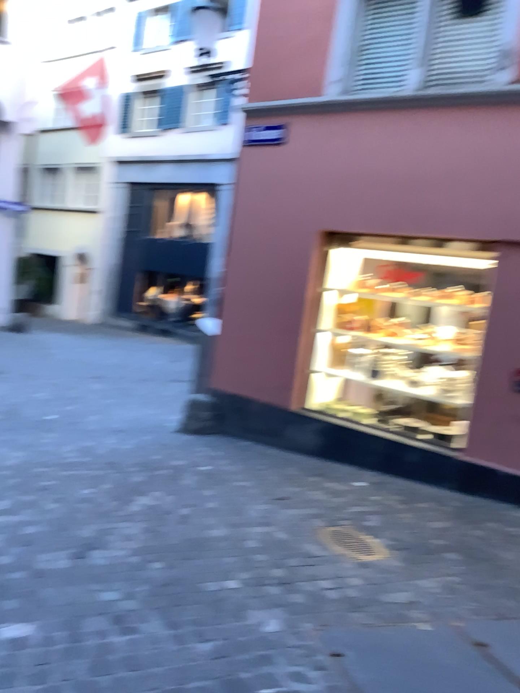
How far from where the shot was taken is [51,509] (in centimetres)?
361

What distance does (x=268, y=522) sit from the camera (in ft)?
12.3

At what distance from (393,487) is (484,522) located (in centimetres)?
87

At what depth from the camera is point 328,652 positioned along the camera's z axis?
7.64 feet

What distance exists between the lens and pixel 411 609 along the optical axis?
9.07 feet

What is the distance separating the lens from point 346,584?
2.95m

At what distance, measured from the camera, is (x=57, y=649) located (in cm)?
216

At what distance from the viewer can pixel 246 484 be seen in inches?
179

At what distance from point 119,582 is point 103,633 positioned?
440 mm

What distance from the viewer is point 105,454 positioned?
4.95 metres

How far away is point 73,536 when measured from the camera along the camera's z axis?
3.21 meters

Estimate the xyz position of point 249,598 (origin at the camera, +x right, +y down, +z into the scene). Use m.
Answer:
(-0.05, 1.20, 2.69)

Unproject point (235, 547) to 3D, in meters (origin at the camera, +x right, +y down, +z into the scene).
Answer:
(-0.13, 1.17, 3.29)

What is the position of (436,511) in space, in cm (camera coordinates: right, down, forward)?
(132, 129, 434)
